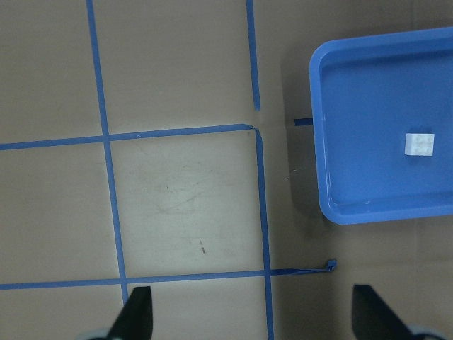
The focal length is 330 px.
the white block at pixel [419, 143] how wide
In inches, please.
1.5 in

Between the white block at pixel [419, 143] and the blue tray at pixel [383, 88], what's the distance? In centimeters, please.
9.8 cm

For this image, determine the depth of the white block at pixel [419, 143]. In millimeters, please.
483 mm

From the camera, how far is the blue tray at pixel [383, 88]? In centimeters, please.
49.4 cm

